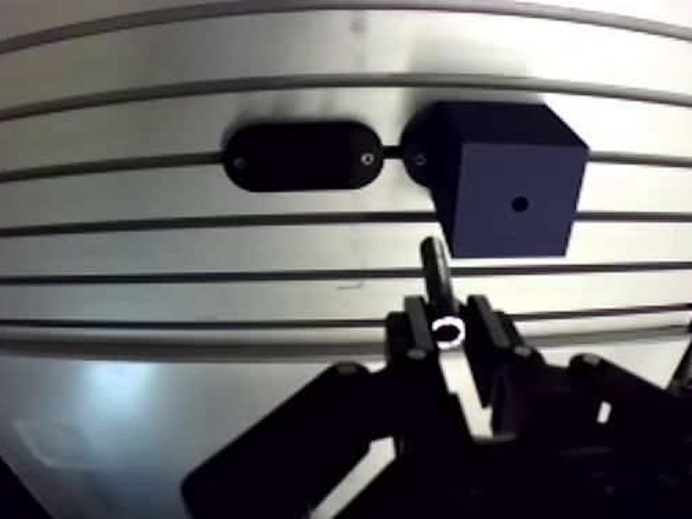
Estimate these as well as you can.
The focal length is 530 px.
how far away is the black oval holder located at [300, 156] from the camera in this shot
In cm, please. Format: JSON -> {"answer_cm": 32.6}
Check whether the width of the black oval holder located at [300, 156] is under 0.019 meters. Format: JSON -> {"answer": false}
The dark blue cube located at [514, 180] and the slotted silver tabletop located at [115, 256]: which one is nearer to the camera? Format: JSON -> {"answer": "dark blue cube"}
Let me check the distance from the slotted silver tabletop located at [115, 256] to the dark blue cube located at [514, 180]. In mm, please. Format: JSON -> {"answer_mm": 297}
